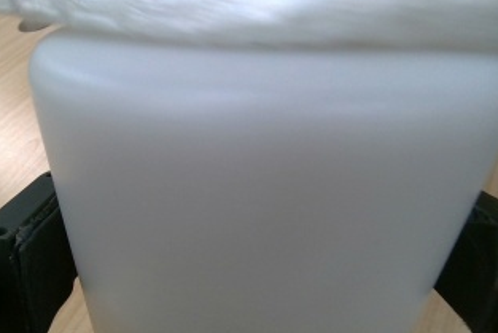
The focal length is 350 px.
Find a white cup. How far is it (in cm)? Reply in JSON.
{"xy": [269, 172], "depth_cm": 4.7}
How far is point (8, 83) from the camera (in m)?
0.313
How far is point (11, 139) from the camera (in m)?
0.260
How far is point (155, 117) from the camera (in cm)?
4.7
